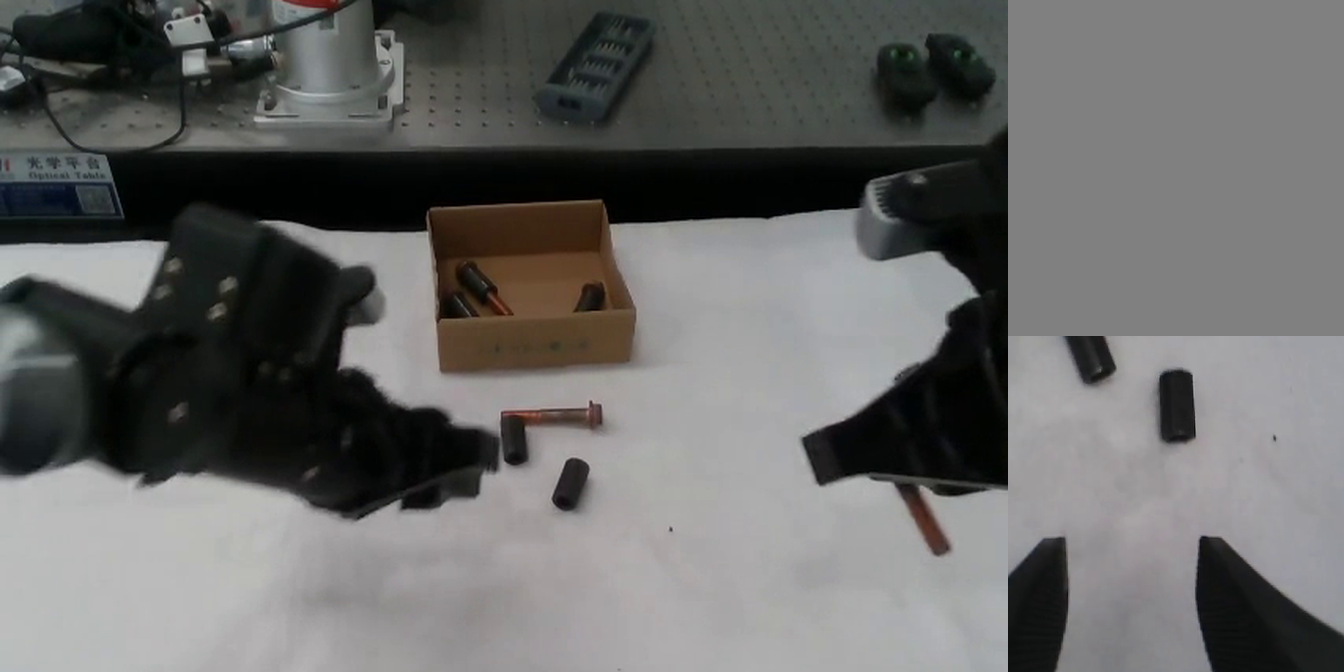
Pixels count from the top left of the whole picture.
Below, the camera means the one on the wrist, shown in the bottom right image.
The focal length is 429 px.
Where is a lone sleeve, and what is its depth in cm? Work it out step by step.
Pixel: (1179, 406)
Edges: (1176, 369), (1178, 441)
Size in the image = sqrt((1178 - 1176)**2 + (441 - 369)**2) = 72 px
Actual size ~ 3.8 cm
Distance from the camera = focal length * actual size / size in the image = 429 * 3.8 / 72 = 22.6 cm
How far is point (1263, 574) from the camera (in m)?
0.241
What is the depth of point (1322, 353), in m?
0.296
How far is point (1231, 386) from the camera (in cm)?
25.7
